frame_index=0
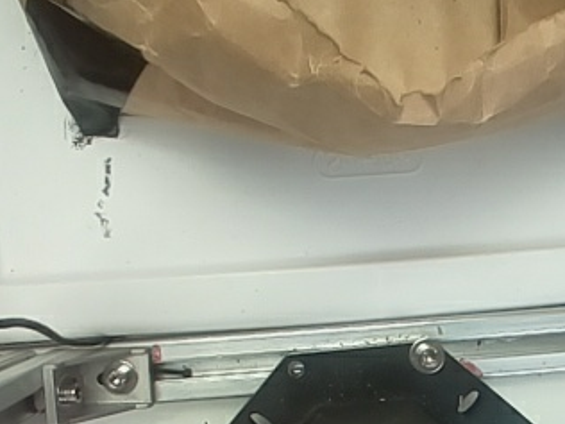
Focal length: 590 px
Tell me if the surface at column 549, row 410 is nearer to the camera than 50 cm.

yes

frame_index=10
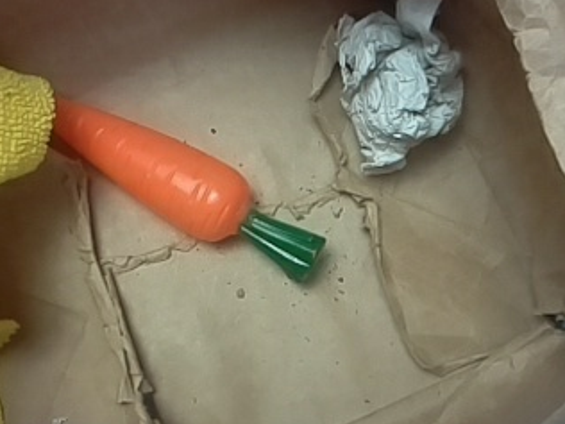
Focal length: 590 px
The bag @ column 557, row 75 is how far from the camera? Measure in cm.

13.4 cm

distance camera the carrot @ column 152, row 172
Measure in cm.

22.6 cm

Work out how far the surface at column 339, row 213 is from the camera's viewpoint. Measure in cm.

24.5 cm

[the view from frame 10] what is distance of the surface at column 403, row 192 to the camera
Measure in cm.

24.5 cm

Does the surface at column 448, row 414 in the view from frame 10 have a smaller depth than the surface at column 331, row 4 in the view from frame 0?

yes

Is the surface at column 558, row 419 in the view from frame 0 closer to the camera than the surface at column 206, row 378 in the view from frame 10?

no

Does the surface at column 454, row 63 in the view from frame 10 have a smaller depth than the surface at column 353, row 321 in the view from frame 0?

yes

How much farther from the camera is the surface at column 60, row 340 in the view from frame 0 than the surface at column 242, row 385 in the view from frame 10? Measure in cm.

5.3 cm

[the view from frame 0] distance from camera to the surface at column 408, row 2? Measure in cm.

29.8 cm

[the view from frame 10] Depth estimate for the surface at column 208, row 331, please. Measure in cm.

23.3 cm

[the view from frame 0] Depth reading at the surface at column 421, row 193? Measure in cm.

28.5 cm

